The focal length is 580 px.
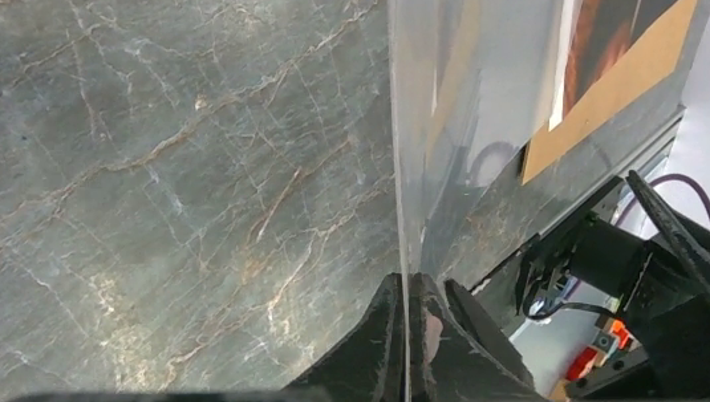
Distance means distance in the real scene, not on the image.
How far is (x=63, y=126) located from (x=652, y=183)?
0.781 m

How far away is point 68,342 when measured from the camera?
0.625 ft

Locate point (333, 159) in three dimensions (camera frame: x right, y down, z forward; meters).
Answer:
(-0.008, -0.017, 0.246)

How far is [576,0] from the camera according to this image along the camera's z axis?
338 mm

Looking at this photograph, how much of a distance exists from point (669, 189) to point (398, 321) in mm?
791

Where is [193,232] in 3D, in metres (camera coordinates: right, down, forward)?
(-0.056, 0.011, 0.208)

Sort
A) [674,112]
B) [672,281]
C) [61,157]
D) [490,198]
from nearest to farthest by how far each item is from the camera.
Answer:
[61,157] → [490,198] → [672,281] → [674,112]

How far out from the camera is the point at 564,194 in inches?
19.31

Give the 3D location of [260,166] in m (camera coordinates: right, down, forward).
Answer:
(-0.034, -0.013, 0.218)

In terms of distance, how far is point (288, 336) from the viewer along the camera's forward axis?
278 millimetres

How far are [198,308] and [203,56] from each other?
0.097m

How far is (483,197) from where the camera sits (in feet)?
1.217

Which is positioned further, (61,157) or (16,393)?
(16,393)

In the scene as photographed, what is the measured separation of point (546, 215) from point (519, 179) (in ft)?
0.311

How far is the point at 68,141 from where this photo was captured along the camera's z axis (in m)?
0.163

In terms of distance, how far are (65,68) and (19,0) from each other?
1.9 centimetres

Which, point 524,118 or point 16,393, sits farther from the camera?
point 524,118

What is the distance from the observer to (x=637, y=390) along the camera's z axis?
255 millimetres

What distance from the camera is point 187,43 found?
17.6cm

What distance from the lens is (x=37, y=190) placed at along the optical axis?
0.535ft

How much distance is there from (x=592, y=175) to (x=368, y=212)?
0.332 m

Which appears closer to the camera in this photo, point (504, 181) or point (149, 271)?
point (149, 271)

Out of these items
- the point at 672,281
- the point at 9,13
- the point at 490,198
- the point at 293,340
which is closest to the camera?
the point at 9,13
